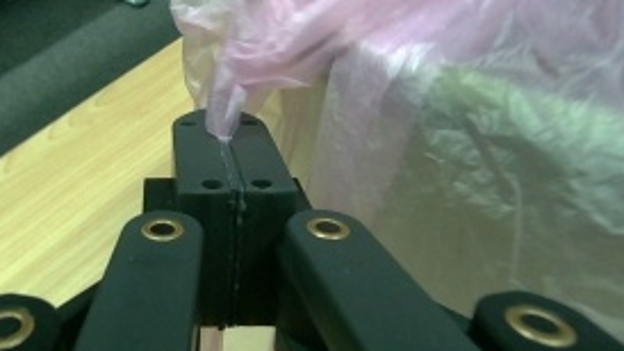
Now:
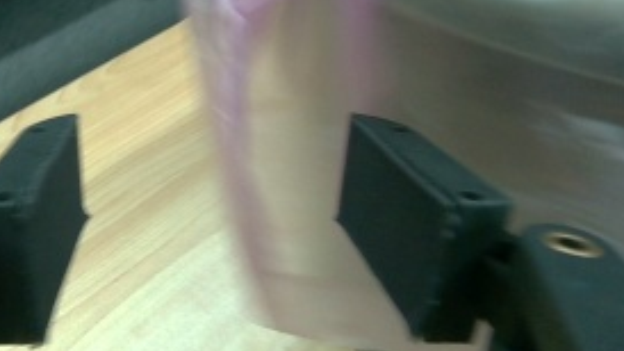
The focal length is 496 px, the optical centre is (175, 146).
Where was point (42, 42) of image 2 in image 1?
[32, 61]
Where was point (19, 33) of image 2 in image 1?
[9, 54]
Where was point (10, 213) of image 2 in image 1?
on the gripper
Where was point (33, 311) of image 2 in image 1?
on the gripper
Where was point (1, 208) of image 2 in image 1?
on the gripper
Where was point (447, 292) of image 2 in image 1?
on the gripper
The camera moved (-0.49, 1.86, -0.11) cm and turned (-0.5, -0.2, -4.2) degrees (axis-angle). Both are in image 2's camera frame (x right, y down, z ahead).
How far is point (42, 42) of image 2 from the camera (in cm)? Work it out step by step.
Match in image 1: (32, 61)
Lens distortion: small
Corrected for the turn = (32, 61) rotated by (0.5, 0.2, 4.2) degrees = (40, 46)
Parallax in y = 46 - 42 = 4 px, too small to triangulate
Depth: about 169.0 cm
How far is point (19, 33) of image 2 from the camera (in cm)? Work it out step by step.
Match in image 1: (9, 54)
Lens distortion: small
Corrected for the turn = (9, 54) rotated by (0.5, 0.2, 4.2) degrees = (18, 38)
Parallax in y = 38 - 33 = 5 px, too small to triangulate
Depth: about 174.8 cm
